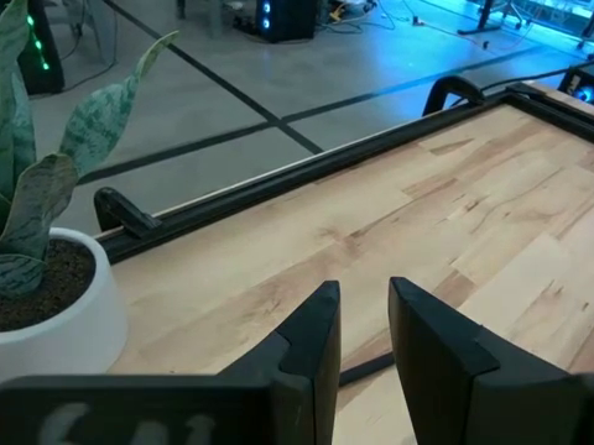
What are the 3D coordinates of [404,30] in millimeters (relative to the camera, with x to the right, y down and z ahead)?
(1114, -2000, 4094)

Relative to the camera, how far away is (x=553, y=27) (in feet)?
14.207

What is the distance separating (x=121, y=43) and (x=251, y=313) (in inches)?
129.89

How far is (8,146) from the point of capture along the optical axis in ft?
0.704

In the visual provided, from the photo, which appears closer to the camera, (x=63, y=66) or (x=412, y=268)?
(x=412, y=268)

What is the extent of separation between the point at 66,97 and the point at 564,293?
2.644m

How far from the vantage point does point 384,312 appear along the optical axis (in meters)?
0.357

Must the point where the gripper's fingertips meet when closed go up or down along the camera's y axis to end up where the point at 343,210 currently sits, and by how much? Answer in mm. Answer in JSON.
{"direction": "up", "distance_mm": 34}

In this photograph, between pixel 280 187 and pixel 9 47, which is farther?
pixel 280 187

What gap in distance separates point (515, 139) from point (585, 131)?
0.148 m

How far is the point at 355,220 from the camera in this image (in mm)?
448

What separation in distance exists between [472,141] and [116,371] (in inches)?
22.55

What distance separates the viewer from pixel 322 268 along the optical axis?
0.390 metres

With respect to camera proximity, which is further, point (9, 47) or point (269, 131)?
point (269, 131)

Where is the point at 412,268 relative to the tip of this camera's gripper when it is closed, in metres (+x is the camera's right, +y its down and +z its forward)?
(0.100, 0.027, 0.292)

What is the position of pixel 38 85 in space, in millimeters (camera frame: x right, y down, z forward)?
(-1452, -772, 2360)

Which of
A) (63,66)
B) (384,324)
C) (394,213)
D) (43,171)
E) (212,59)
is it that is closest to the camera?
(43,171)

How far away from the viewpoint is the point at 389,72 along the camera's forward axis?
123.88 inches

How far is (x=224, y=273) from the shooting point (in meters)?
0.377

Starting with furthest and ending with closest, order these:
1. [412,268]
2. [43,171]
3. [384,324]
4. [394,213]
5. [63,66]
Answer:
1. [63,66]
2. [394,213]
3. [412,268]
4. [384,324]
5. [43,171]

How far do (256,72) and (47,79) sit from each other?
4.163ft

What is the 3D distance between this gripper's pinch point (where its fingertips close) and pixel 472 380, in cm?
5.3

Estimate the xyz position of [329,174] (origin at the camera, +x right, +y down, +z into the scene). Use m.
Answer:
(0.043, -0.061, 0.512)

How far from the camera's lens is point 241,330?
0.332 meters

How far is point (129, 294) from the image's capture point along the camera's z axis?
351 mm

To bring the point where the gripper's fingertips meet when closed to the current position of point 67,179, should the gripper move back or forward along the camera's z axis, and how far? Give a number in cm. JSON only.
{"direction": "forward", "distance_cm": 9.5}

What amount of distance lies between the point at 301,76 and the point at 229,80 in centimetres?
52.5
